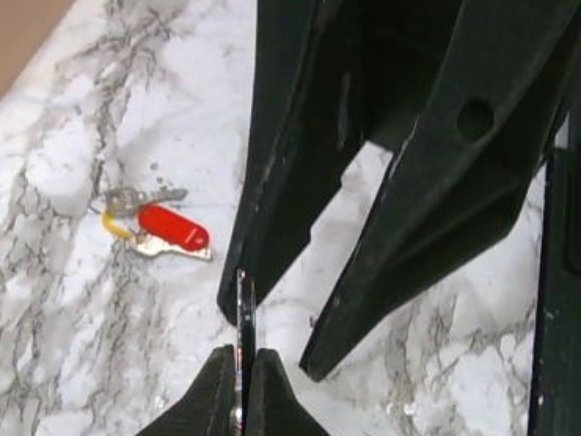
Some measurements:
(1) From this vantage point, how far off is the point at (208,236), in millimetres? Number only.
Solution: 400
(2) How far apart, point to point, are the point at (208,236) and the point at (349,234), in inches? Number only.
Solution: 3.7
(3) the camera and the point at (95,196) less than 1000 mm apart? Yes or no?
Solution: Yes.
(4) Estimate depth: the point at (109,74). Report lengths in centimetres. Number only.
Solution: 46.5
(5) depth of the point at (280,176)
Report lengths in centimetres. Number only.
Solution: 16.7
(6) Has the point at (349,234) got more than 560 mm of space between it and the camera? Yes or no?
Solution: No.
